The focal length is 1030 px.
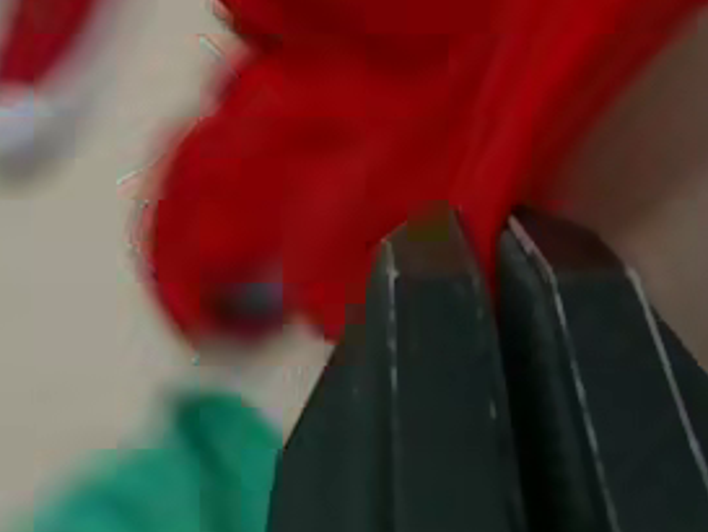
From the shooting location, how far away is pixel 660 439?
2.53 inches

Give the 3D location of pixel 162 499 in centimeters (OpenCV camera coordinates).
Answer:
(-5.1, 6.2, 28.3)

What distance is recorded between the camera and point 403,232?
0.282 ft

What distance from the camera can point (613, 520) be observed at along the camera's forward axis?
0.199 feet

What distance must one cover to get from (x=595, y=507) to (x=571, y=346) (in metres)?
0.011

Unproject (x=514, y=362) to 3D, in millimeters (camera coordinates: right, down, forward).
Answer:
(12, 7, 76)

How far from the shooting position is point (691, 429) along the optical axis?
0.214ft

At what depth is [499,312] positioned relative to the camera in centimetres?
8.3

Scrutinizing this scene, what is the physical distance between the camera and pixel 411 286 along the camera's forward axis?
0.075 m

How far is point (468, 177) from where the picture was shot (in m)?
0.096

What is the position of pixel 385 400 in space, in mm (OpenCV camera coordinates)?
(2, 8, 67)

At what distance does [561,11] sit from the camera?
3.77 inches

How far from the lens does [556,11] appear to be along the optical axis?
9.6 cm
